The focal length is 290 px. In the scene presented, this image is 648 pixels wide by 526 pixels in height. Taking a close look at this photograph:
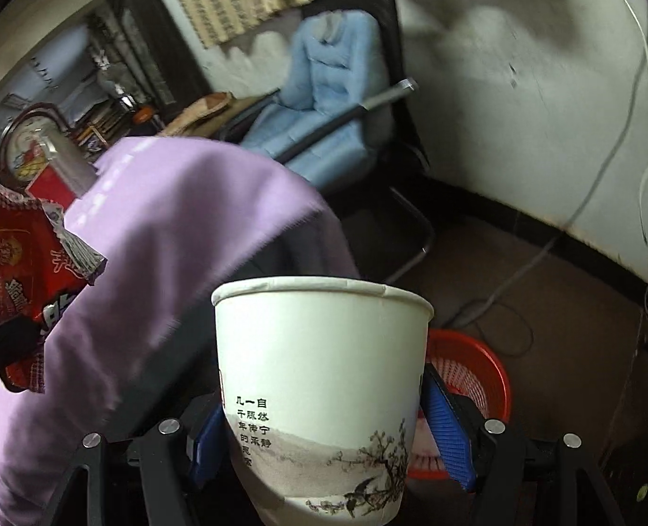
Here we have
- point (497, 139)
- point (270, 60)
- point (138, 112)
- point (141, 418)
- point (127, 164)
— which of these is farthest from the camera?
point (138, 112)

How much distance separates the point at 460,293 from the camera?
84.7cm

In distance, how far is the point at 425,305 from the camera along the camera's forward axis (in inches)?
3.62

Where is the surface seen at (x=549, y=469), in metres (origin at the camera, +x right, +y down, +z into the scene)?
(0.064, 0.056, 0.047)

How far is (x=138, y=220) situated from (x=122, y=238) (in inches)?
0.64

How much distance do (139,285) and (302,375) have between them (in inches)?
6.01

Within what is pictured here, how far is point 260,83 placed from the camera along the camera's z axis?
128.4cm

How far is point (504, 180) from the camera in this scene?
785 millimetres

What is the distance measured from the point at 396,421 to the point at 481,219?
1100mm

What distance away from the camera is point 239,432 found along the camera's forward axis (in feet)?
0.248

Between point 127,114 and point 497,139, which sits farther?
point 127,114

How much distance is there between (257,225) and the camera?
189mm

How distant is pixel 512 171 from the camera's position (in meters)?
0.736

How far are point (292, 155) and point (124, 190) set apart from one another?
1.055ft

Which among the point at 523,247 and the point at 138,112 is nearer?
the point at 523,247

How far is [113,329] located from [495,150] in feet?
3.170

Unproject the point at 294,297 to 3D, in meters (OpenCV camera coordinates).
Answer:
(-0.008, 0.009, 0.075)

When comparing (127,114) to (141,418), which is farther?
(127,114)

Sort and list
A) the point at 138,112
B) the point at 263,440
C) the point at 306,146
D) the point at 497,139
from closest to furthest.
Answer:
the point at 263,440, the point at 306,146, the point at 497,139, the point at 138,112

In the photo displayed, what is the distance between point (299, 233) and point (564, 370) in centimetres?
84.8

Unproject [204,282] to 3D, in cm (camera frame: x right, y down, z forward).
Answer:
(-8.3, 1.2, 19.1)

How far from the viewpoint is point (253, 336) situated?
7.7 centimetres

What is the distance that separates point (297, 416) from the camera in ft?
0.230
